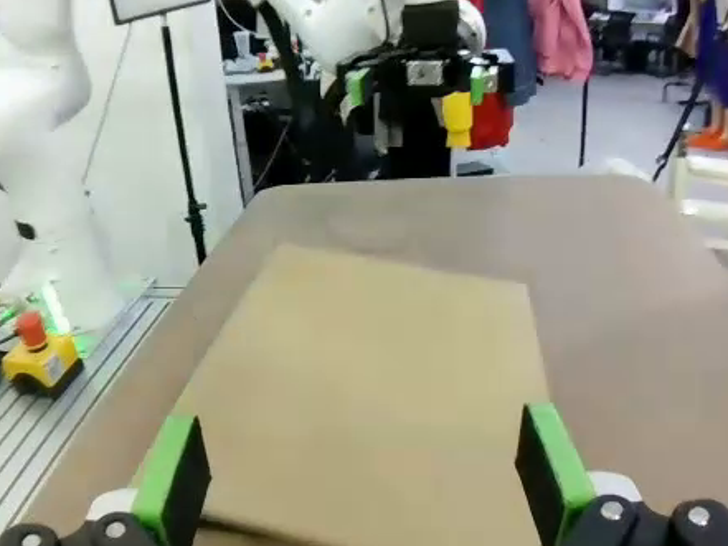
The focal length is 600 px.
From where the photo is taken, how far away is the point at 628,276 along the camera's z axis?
1.894ft

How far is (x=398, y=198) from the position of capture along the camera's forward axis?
0.816 meters

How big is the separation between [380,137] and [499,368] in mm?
1605

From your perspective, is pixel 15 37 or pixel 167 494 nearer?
pixel 167 494

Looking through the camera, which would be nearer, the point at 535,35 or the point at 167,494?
the point at 167,494

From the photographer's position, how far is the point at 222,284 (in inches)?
25.19

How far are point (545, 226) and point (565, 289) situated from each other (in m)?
0.146

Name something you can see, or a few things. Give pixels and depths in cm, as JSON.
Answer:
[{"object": "box", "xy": [368, 403], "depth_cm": 31.0}]

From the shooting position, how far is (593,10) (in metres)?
1.770

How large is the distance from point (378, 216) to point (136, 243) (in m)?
1.395

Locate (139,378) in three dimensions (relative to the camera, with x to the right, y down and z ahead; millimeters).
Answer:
(-196, 93, 493)

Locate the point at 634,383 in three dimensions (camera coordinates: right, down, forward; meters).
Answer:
(0.212, 0.088, 0.431)

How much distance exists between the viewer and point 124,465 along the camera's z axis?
0.396 m

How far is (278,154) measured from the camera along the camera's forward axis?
3.211 metres

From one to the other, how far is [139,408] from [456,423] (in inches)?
11.12

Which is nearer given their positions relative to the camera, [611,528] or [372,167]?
[611,528]

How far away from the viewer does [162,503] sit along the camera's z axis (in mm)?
106

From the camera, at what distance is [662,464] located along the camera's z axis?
35.3cm
